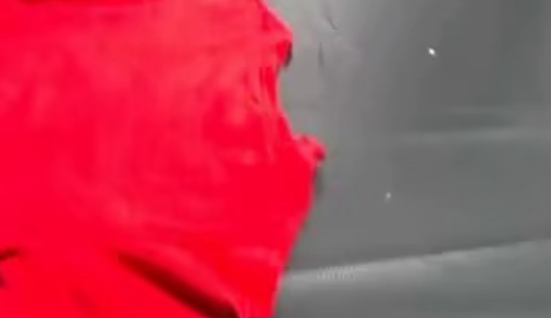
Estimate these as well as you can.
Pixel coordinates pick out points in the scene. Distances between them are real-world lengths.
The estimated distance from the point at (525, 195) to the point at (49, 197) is 12.6 inches.
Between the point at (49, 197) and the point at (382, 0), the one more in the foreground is the point at (49, 197).
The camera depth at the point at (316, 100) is 17.5 inches.
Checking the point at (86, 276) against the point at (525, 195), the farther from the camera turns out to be the point at (525, 195).
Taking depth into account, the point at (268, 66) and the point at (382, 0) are 8.5 inches apart.
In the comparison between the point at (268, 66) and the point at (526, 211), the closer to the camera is the point at (526, 211).
